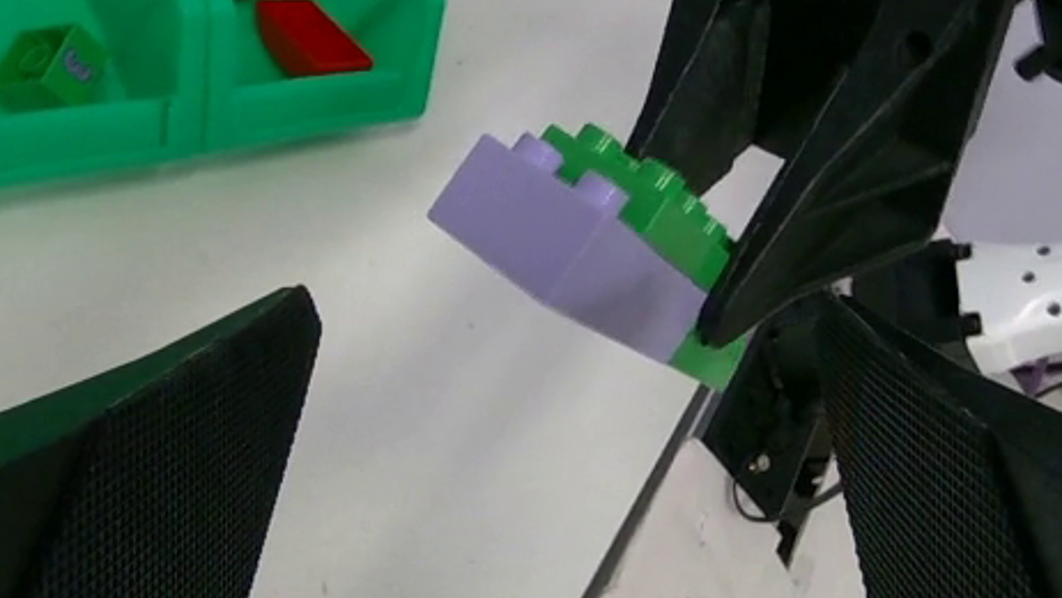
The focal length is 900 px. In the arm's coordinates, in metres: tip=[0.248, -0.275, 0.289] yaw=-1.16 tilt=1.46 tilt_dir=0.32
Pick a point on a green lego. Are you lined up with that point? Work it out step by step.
Green lego: pixel (51, 67)
Spot straight below the gripper: (127, 545)
Error right in the image ≈ -0.082 m
Error up in the image ≈ 0.160 m
Image right, in the arm's axes = (cos(yaw), sin(yaw)) = (cos(-1.16), sin(-1.16)) = (0.399, -0.917)
Image up, in the arm's axes = (-sin(yaw), cos(yaw)) = (0.917, 0.399)
Move = error right × image right + error up × image up = -0.082 × (0.399, -0.917) + 0.160 × (0.917, 0.399) = (0.114, 0.139) m
Goal = tip + move = (0.248, -0.275) + (0.114, 0.139) = (0.362, -0.136) m
Distance to move = √(0.114² + 0.139²) = 0.180 m
Lined up (within 0.02 m)? 0.180 ≥ 0.02, so no
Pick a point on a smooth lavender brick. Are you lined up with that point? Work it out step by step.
Smooth lavender brick: pixel (550, 235)
Spot straight below the gripper: (127, 545)
Error right in the image ≈ -0.002 m
Error up in the image ≈ 0.012 m
Image right, in the arm's axes = (cos(yaw), sin(yaw)) = (cos(-1.16), sin(-1.16)) = (0.399, -0.917)
Image up, in the arm's axes = (-sin(yaw), cos(yaw)) = (0.917, 0.399)
Move = error right × image right + error up × image up = -0.002 × (0.399, -0.917) + 0.012 × (0.917, 0.399) = (0.010, 0.007) m
Goal = tip + move = (0.248, -0.275) + (0.010, 0.007) = (0.258, -0.268) m
Distance to move = √(0.010² + 0.007²) = 0.012 m
Lined up (within 0.02 m)? 0.012 < 0.02, so yes
